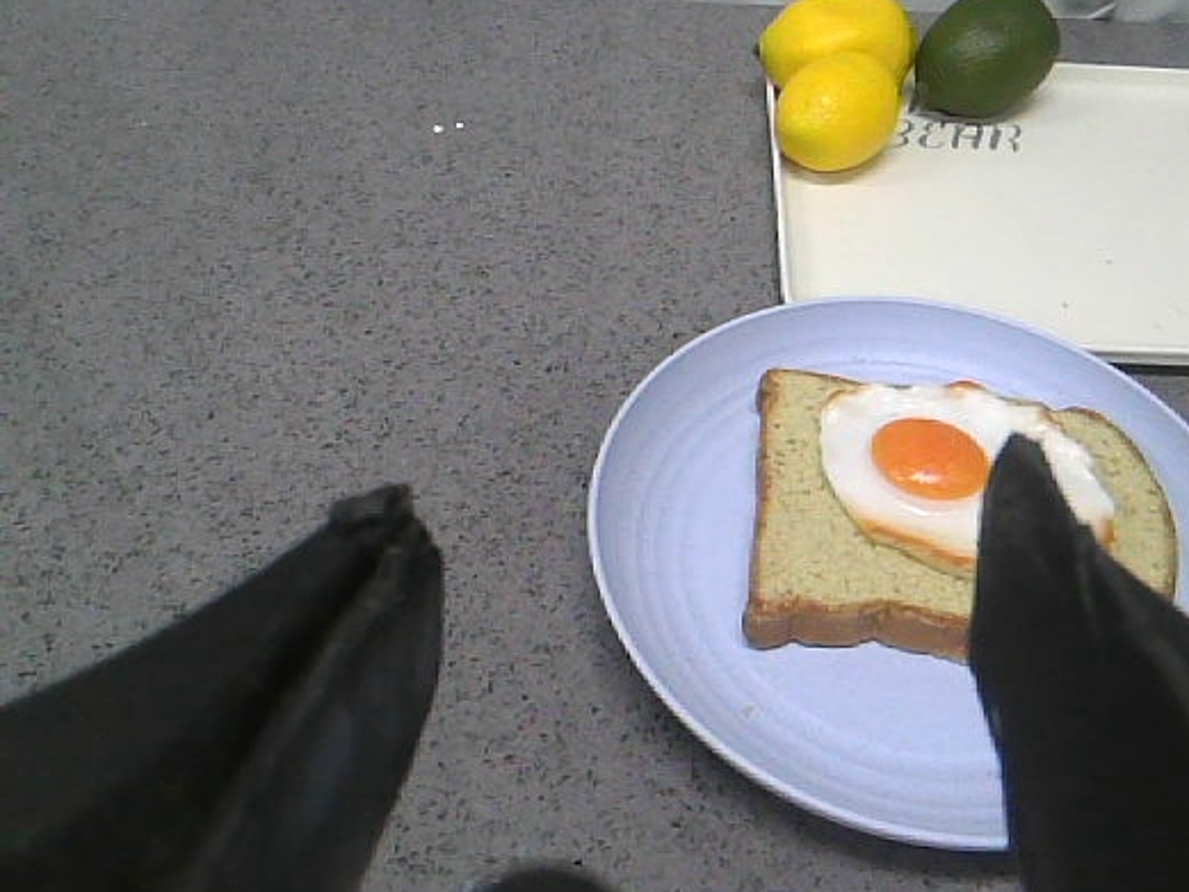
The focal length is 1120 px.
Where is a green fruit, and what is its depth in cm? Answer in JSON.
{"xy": [991, 44], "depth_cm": 60.2}
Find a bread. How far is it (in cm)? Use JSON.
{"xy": [829, 585], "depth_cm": 35.5}
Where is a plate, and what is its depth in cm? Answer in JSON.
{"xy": [870, 738], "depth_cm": 34.3}
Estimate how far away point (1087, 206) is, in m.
0.580
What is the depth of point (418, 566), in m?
0.101
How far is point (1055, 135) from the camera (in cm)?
63.3
